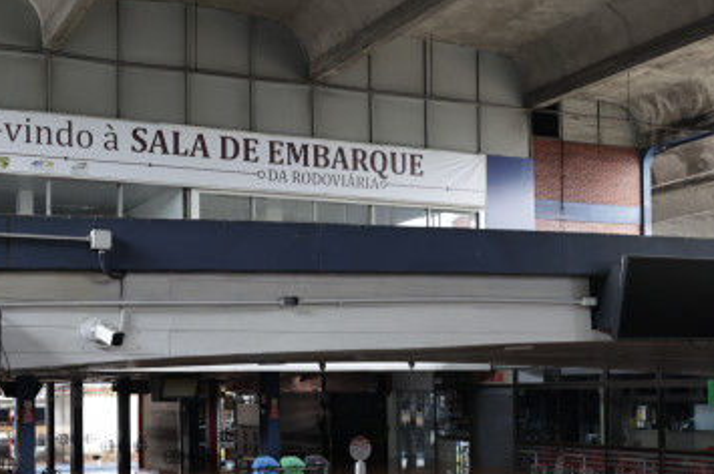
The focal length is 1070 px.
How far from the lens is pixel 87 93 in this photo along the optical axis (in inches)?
937

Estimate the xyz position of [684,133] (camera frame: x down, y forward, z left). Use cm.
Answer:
(-278, 3049, -901)

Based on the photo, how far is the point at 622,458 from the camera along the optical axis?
2885cm

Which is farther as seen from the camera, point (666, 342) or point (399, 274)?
point (666, 342)

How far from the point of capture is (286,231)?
11.0 metres

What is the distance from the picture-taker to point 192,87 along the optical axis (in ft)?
81.9

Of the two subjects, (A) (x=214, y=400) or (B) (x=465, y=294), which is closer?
(B) (x=465, y=294)

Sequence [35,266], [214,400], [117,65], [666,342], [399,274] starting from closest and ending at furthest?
[35,266], [399,274], [666,342], [117,65], [214,400]

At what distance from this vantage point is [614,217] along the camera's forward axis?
3077 centimetres

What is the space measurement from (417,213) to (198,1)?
761 cm

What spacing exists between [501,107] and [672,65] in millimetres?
4379

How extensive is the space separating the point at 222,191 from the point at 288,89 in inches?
125

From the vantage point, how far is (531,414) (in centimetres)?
3380

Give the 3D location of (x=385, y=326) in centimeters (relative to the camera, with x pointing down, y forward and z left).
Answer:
(97, 1148, -30)

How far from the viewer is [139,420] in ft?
142

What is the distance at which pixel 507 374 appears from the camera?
3434cm

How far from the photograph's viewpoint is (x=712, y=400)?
2640 centimetres

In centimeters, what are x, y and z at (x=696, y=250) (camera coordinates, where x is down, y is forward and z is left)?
(17, 1263, -392)

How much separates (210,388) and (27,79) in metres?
15.5

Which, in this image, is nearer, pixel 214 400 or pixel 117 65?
pixel 117 65

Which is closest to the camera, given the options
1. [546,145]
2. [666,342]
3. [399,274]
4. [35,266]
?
[35,266]

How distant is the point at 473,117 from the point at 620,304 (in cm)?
1673

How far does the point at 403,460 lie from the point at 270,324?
30649mm
